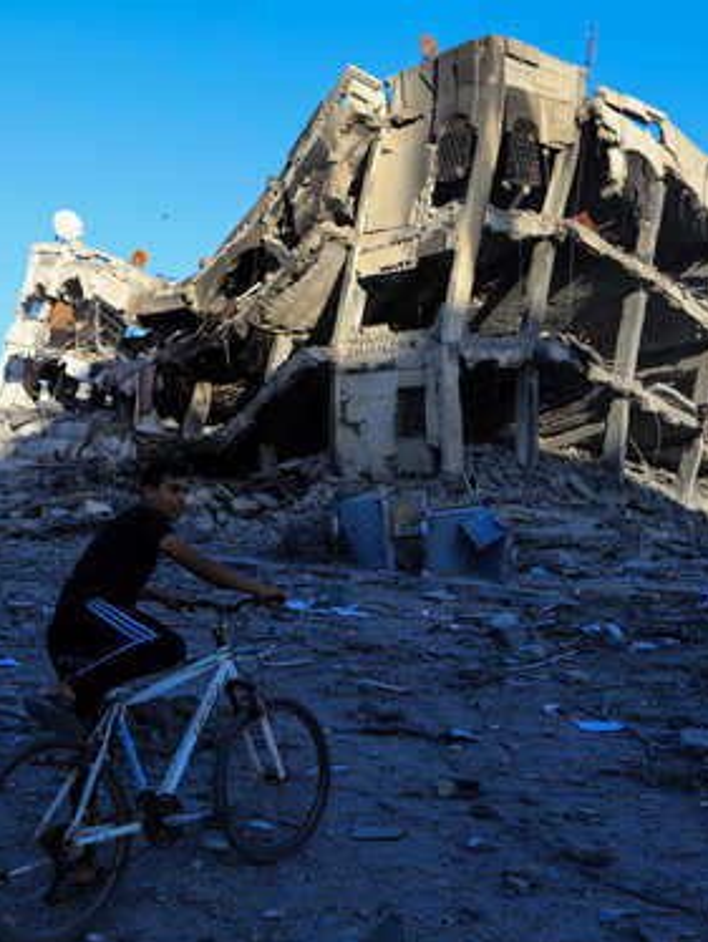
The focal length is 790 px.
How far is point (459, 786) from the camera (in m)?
4.06
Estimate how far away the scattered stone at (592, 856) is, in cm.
336.5
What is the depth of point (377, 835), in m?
3.51
